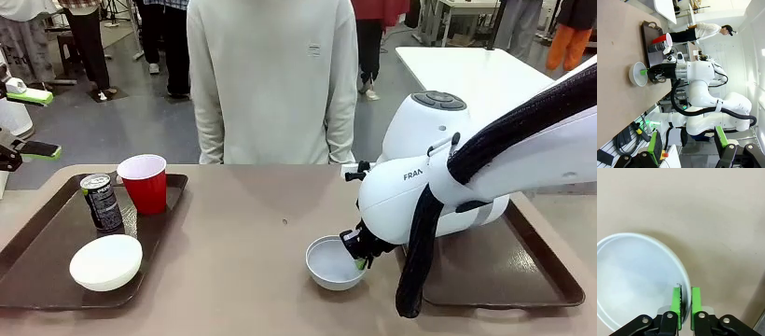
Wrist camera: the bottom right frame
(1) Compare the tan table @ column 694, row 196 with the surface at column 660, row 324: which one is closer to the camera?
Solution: The surface at column 660, row 324
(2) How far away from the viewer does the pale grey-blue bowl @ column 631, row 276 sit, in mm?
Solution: Approximately 175 millimetres
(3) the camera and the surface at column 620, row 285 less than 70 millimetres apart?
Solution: No
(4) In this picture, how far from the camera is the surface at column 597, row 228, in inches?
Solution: Approximately 7.2 inches
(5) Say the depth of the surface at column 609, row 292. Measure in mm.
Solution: Approximately 179 millimetres
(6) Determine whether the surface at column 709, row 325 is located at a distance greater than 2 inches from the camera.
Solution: Yes
